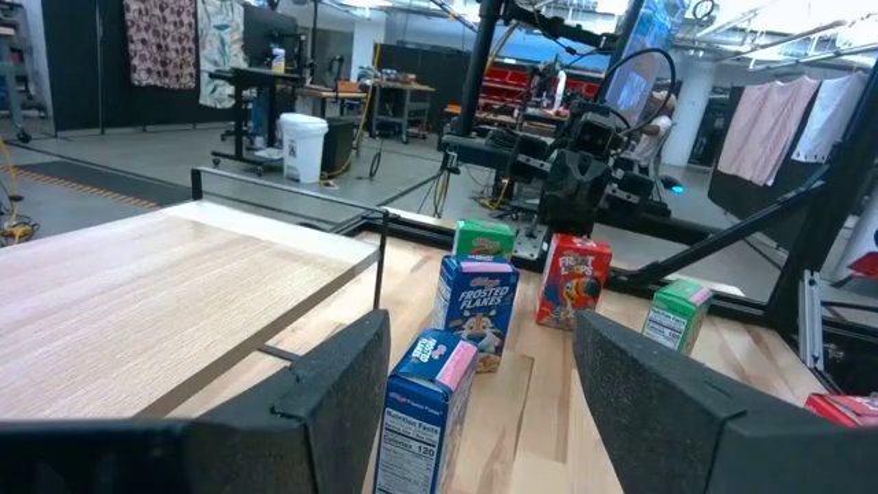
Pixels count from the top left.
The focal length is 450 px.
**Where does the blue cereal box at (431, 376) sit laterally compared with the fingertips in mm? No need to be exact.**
Left: 17 millimetres.

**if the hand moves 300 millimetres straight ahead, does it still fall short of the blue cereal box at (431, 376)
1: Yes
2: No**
2

